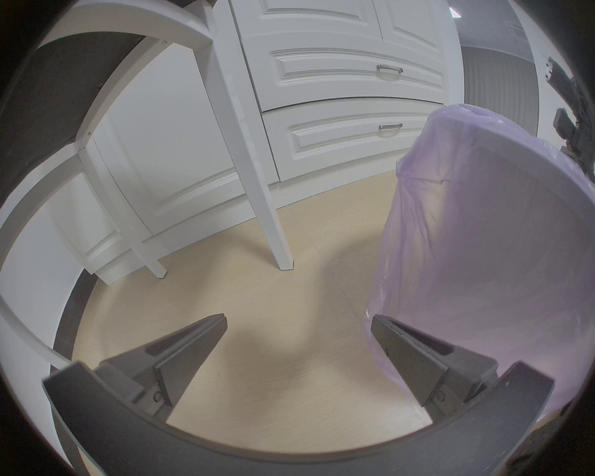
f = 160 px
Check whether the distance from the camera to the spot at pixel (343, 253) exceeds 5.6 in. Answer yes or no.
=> yes
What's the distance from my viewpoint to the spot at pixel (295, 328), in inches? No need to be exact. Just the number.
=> 9
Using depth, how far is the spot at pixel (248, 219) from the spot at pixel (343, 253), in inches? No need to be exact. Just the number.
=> 12
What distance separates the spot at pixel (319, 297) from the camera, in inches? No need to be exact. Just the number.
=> 10
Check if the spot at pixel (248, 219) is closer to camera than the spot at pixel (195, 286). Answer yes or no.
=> no
